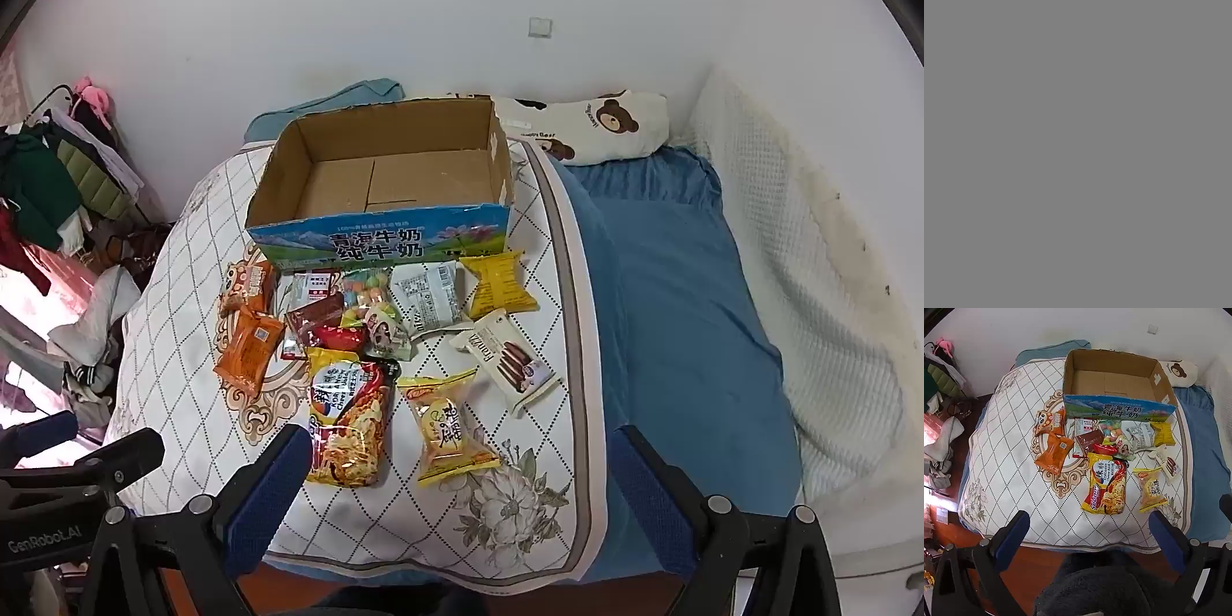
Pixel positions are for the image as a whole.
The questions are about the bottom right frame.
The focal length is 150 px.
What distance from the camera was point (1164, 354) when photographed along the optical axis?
917mm

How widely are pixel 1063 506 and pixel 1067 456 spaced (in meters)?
0.143

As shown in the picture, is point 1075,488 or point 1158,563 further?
point 1158,563

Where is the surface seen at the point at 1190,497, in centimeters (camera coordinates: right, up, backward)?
(40.1, -12.4, -39.4)

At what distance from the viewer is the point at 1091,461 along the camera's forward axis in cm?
41.7

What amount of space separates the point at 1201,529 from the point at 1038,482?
3.186 ft

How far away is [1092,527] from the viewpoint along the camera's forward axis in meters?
0.373

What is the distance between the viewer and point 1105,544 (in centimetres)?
41.4

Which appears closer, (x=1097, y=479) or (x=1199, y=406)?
(x=1097, y=479)

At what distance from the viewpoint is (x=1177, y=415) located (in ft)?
1.466

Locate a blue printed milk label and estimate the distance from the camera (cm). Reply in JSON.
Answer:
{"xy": [1121, 410], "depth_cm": 39.6}

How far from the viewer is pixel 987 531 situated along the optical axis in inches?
15.49

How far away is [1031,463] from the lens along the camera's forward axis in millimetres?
424

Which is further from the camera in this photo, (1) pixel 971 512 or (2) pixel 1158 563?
(2) pixel 1158 563

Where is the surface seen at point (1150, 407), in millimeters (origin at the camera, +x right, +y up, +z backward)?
(210, 160, -367)

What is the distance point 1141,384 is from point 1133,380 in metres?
0.035

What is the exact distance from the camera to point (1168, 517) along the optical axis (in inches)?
14.48

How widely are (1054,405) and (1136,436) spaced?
29.0cm
